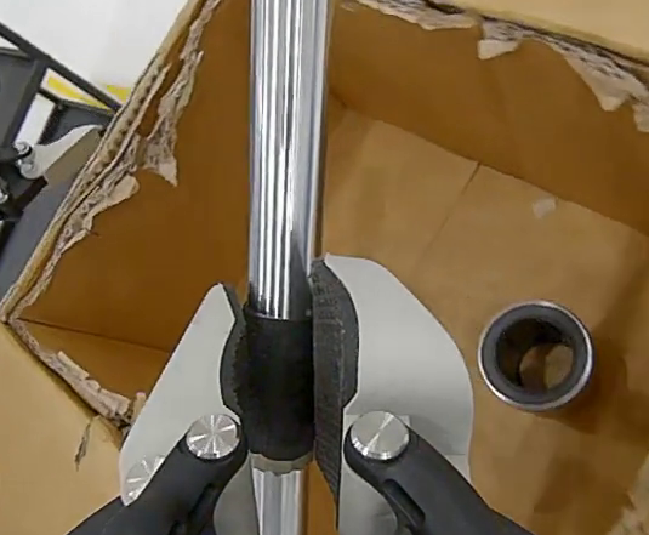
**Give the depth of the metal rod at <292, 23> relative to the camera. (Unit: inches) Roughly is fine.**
4 inches

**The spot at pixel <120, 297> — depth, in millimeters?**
353 millimeters

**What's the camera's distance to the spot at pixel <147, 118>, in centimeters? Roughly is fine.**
31 centimeters

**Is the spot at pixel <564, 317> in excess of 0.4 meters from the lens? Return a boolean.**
false

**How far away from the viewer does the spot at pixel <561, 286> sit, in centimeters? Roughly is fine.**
34 centimeters

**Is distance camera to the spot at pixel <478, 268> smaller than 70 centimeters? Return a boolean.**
true

